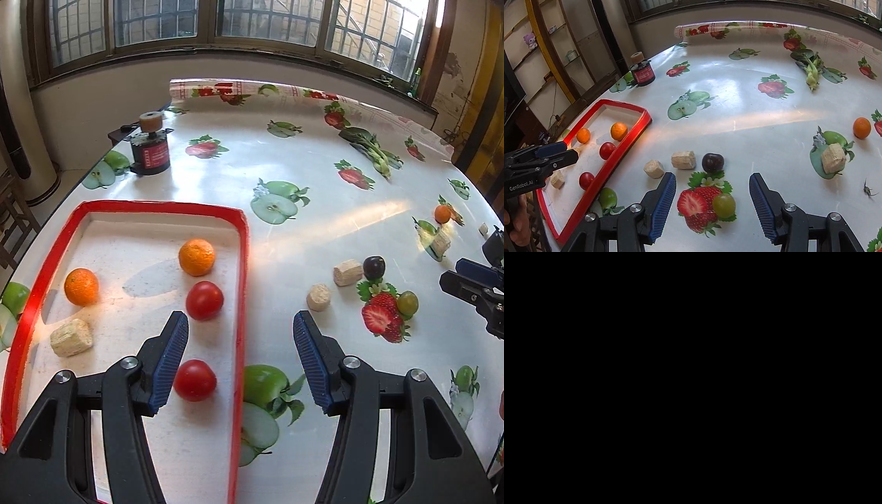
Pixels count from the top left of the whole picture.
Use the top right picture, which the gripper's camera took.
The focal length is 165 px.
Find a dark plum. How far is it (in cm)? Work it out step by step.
Pixel: (713, 163)
Endpoints: (702, 163), (723, 163)
Span in pixels = 723 − 702 = 21 px
True span ≈ 2.7 cm
Depth = focal length × true span / span in pixels = 165 × 2.7 / 21 = 21.2 cm
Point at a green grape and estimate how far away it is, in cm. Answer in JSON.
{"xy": [724, 205], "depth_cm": 16.2}
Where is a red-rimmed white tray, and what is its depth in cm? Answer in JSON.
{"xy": [627, 142], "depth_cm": 25.2}
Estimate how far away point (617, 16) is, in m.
1.275
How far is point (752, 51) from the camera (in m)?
0.448
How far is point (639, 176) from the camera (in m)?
0.226
